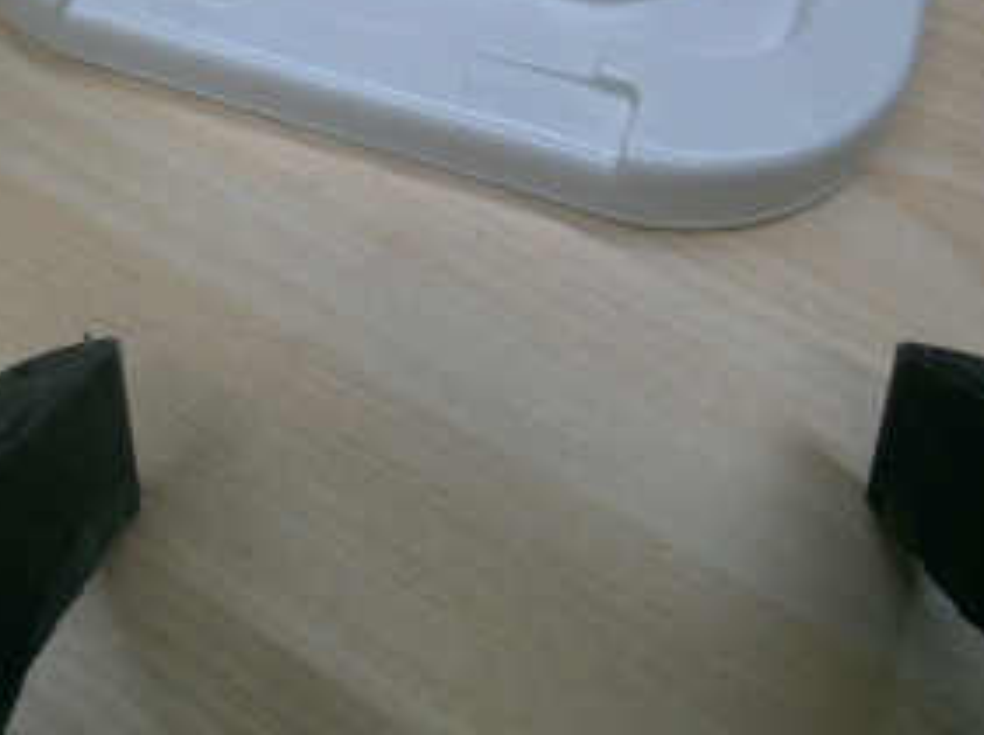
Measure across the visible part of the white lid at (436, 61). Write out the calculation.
True size ≈ 13.1 cm
Edges: (89, 61), (912, 61)
Size in pixels = 912 - 89 = 823 px
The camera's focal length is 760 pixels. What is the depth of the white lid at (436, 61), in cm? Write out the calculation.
Distance = focal length × true size / size in pixels = 760 × 13.1 / 823 = 12.1 cm
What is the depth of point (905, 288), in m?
0.11
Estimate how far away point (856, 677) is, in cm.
8.7
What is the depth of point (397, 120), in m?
0.12
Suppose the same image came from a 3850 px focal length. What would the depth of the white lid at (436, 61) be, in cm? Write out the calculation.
Distance = focal length × true size / size in pixels = 3850 × 13.1 / 823 = 61.3 cm
